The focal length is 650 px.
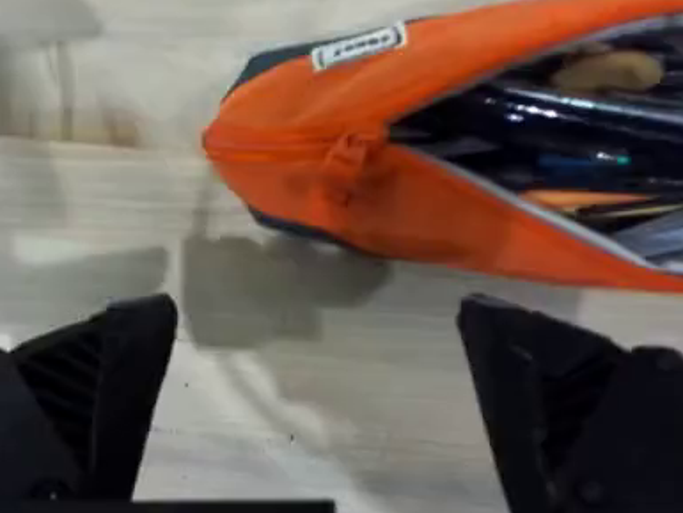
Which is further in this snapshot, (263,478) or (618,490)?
(263,478)

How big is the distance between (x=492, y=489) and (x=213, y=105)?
23.0 centimetres

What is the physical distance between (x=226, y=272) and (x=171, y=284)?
28mm

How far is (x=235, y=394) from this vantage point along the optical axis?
0.320 meters

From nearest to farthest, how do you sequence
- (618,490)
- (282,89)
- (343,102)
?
1. (618,490)
2. (343,102)
3. (282,89)

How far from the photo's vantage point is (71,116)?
0.987ft

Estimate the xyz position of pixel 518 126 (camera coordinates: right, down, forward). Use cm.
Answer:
(7.0, -5.2, 26.2)

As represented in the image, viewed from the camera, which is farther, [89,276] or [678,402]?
[89,276]

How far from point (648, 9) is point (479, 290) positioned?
0.147 m

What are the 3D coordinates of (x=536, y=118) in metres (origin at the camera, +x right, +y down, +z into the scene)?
(0.077, -0.055, 0.262)

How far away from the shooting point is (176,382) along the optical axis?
1.049ft

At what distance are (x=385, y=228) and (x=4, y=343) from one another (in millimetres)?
208

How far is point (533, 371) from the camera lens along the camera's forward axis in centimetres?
13.3

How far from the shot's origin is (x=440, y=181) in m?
0.211

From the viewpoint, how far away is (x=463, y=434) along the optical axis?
1.050ft

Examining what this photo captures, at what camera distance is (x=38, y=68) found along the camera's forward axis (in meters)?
0.298

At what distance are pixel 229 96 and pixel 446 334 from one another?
0.148m

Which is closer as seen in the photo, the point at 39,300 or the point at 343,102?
the point at 343,102

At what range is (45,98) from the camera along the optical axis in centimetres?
30.0

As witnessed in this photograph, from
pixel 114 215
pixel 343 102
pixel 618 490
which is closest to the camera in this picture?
pixel 618 490

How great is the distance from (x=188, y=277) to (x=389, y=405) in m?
0.116

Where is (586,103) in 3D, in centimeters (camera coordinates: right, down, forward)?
(9.7, -6.1, 26.4)

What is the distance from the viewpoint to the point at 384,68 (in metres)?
0.224
